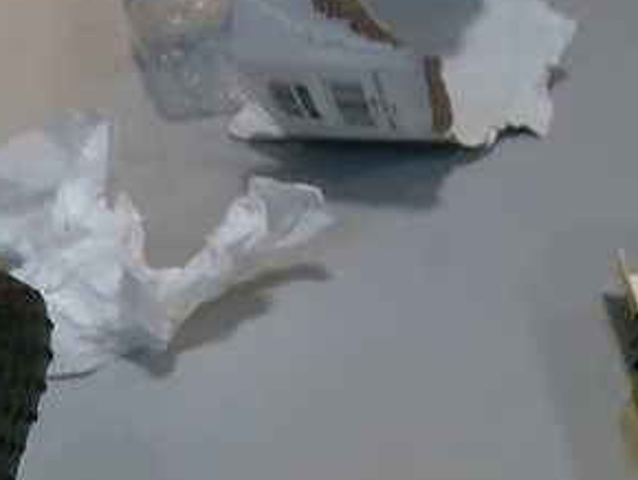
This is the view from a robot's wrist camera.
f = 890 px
Between the spot at pixel 201,80 and the spot at pixel 480,298, the greater distance from the camera belongs to the spot at pixel 201,80.
The spot at pixel 469,307 has a depth from the camera of 0.239 metres.
By my estimate, the spot at pixel 619,296 is 0.237 metres from the camera.
